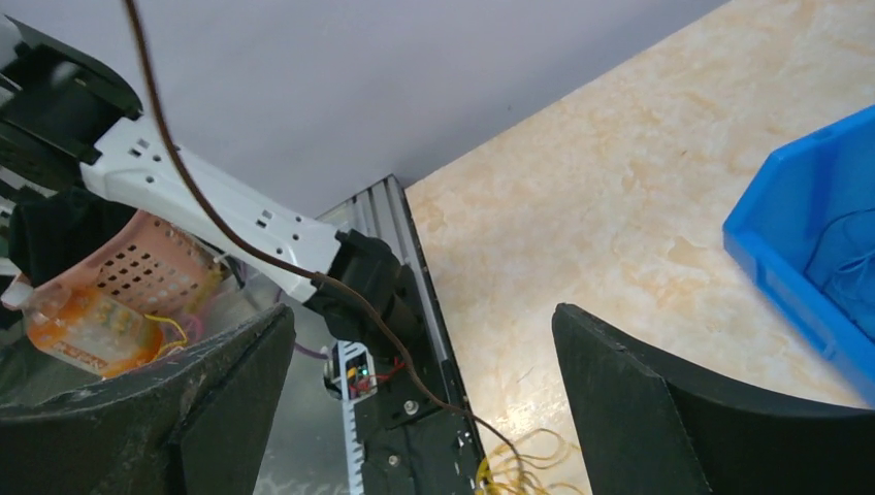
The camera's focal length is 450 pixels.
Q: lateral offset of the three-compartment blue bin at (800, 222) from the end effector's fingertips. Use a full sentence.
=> I need to move sideways to line up with the three-compartment blue bin at (800, 222), and the move is 29 centimeters to the right.
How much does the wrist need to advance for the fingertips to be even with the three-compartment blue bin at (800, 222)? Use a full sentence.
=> Depth-wise, along the approach, the three-compartment blue bin at (800, 222) lies in front of the fingers by 16 centimeters.
